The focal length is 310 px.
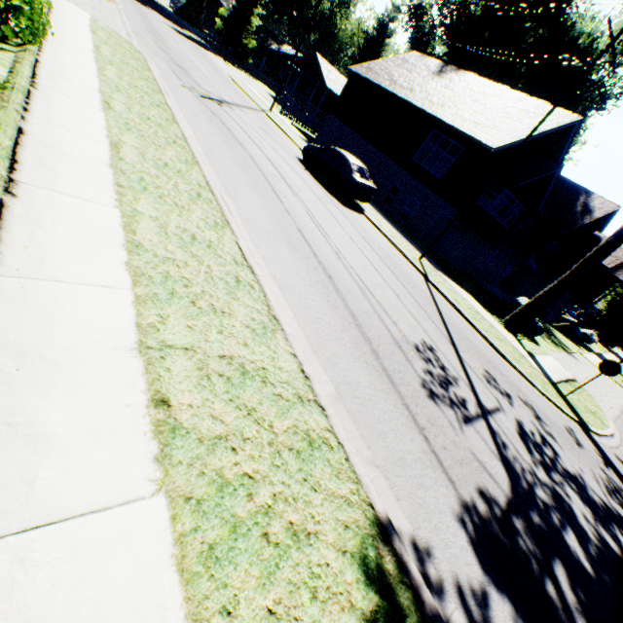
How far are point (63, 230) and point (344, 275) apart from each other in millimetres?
5597

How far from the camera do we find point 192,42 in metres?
33.4

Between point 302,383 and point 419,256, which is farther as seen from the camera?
point 419,256

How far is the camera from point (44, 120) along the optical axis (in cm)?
523

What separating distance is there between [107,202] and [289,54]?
61.8 m

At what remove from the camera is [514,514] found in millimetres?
4590

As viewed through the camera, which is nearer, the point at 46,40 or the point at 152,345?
the point at 152,345

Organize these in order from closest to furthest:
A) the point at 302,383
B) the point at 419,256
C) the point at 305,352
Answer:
the point at 302,383 < the point at 305,352 < the point at 419,256

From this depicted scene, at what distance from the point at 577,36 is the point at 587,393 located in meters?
40.2

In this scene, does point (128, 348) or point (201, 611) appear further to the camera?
point (128, 348)

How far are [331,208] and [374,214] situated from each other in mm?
4794

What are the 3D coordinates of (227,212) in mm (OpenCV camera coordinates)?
(-1762, -2068, 6520)

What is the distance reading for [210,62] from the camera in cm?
2831

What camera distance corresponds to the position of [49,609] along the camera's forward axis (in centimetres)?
166

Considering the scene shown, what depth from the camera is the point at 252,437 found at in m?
3.04

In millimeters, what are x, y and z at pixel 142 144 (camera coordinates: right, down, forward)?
(-3624, -3582, 6684)

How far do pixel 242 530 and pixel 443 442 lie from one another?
366 cm

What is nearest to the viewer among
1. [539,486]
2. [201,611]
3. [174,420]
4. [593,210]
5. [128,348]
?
[201,611]

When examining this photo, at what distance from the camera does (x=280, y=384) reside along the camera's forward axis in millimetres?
3764

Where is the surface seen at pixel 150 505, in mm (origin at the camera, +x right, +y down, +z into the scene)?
(-1148, 1383, 2219)

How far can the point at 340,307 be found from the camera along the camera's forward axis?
254 inches

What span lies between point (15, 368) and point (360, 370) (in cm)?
418

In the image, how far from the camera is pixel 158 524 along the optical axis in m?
2.17
